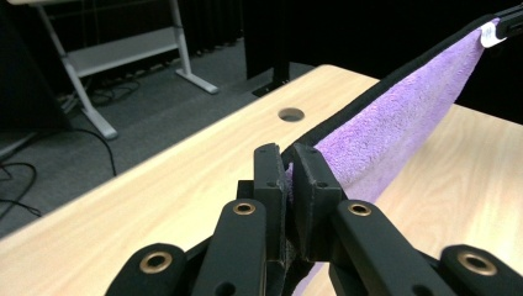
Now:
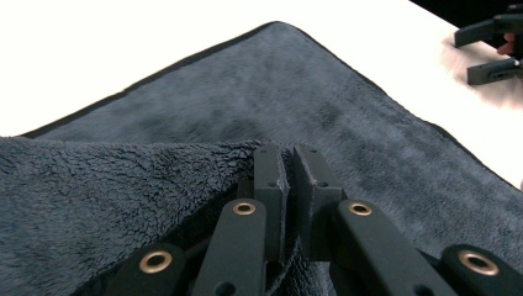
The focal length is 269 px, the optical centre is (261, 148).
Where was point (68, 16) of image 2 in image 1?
[216, 161]
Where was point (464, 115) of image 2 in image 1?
[497, 189]
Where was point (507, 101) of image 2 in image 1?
out of view
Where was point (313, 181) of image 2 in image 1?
on the gripper
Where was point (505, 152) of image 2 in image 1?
out of view
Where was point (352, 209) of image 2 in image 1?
on the gripper
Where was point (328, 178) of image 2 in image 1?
on the gripper
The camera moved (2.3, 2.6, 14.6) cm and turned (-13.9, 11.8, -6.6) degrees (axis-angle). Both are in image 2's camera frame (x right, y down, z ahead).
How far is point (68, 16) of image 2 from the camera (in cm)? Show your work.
Same point in image 1: (216, 161)
Lens distortion: small
Without the rotation = (216, 161) rotated by (13.9, -11.8, 6.6) degrees = (157, 85)
Disparity in x = 157 - 68 = 89 px
Pixels from centre = 157 - 261 = -104 px
Depth = (focal length * move right - pixels from centre * move ahead) / disparity = (269 * 2.3 - (-104) * 14.6) / 89 = (618.7 - (-1518.4)) / 89 = 2137.1 / 89 = 24.0 cm
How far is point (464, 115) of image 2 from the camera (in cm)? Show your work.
Same point in image 1: (497, 189)
Lens distortion: small
Without the rotation = (497, 189) rotated by (13.9, -11.8, 6.6) degrees = (409, 142)
Disparity in x = 409 - 464 = -55 px
Pixels from centre = 409 - 261 = 148 px
Depth = (focal length * move right - pixels from centre * move ahead) / disparity = (269 * 2.3 - 148 * 14.6) / (-55) = (618.7 - 2160.8) / (-55) = -1542.1 / (-55) = 28.0 cm
